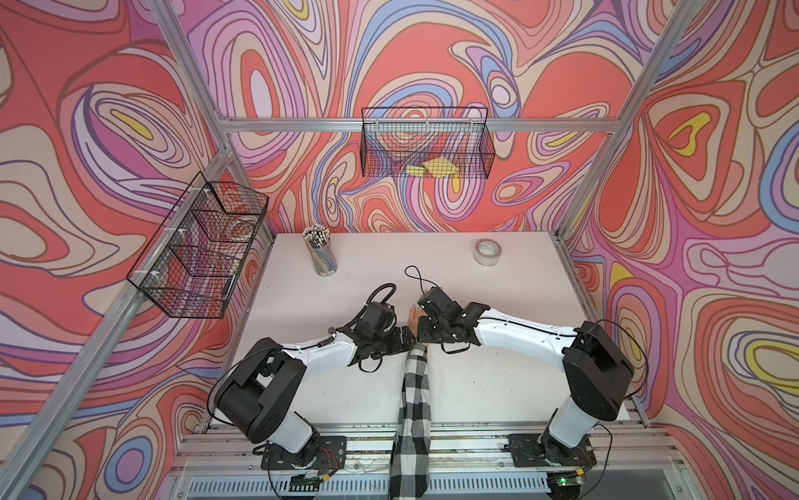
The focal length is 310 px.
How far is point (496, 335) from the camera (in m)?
0.576
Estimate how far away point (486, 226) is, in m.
1.248
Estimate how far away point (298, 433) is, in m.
0.609
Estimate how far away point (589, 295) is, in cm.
109.8
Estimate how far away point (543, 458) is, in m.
0.736
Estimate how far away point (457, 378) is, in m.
0.873
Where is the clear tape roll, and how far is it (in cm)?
(487, 252), 116.2 cm
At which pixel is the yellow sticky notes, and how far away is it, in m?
(441, 167), 0.931 m
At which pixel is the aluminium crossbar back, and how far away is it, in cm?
(226, 124), 89.5 cm
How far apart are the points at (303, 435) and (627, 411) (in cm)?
83.1
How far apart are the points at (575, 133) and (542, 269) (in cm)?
46.5
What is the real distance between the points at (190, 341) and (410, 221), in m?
0.821
